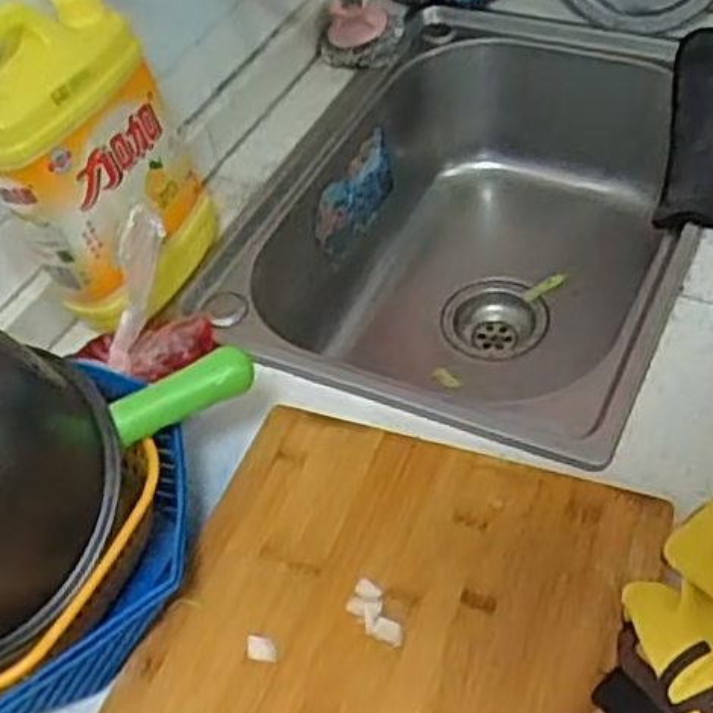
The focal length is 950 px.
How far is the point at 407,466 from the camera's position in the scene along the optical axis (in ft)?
2.050

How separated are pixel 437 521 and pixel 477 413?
0.314ft

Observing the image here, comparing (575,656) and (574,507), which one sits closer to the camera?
(575,656)

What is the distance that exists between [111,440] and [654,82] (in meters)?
0.667

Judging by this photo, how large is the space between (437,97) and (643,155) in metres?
0.236

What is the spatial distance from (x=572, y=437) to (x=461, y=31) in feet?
1.686

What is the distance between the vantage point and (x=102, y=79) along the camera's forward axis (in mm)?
651

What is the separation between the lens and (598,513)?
581 millimetres

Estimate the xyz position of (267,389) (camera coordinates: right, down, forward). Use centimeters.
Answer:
(-6.5, 2.4, 70.3)

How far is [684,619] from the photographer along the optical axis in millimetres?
376

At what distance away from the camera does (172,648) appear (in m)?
0.565

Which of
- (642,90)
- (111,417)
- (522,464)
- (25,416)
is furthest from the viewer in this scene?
(642,90)

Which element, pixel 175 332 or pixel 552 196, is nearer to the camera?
pixel 175 332

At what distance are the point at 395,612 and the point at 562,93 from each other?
0.616 meters

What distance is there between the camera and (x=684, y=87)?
880 mm

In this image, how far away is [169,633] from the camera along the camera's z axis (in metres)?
0.570

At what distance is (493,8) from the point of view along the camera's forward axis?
957 mm

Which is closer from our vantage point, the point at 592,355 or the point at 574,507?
the point at 574,507

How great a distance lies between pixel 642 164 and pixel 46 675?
808 mm

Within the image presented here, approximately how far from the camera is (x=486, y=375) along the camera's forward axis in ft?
2.991

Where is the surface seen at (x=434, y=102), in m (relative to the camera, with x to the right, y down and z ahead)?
(0.084, -0.274, 1.015)

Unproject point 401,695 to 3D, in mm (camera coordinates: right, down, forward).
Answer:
(25, 190, 530)

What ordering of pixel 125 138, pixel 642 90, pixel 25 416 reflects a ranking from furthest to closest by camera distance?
pixel 642 90, pixel 125 138, pixel 25 416
